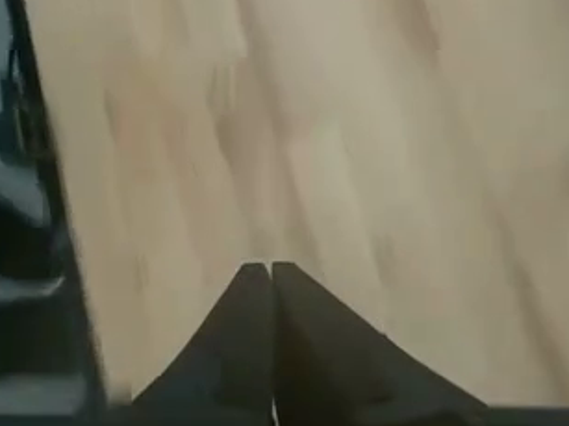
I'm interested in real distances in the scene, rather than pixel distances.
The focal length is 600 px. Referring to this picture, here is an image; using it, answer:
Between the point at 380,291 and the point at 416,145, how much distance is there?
113 mm

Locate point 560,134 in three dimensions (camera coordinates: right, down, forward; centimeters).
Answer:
(19.4, -5.6, 44.7)

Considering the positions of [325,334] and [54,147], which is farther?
[54,147]

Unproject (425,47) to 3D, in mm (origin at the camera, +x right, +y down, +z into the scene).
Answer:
(107, -128, 471)

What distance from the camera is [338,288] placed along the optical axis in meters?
0.465

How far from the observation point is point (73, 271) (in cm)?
51.0

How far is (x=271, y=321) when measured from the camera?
8.5 cm

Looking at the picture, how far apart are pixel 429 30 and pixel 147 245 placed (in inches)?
11.14

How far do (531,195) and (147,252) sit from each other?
29.6cm

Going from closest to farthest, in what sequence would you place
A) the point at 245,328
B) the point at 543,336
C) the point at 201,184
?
the point at 245,328, the point at 543,336, the point at 201,184

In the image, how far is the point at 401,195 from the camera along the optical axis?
46.3 centimetres

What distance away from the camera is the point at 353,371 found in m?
0.071

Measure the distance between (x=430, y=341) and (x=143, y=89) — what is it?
1.014 feet

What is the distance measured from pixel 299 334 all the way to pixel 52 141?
1.618 feet

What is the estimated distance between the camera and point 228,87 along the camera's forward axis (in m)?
0.500

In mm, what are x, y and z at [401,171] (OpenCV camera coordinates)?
(86, -32, 465)

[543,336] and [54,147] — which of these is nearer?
[543,336]

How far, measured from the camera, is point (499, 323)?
441mm

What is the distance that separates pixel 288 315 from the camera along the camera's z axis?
0.294 feet

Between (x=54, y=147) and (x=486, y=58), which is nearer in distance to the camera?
(x=486, y=58)

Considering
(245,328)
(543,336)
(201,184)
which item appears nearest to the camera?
(245,328)

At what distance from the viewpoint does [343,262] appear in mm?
466

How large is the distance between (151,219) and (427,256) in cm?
22.1
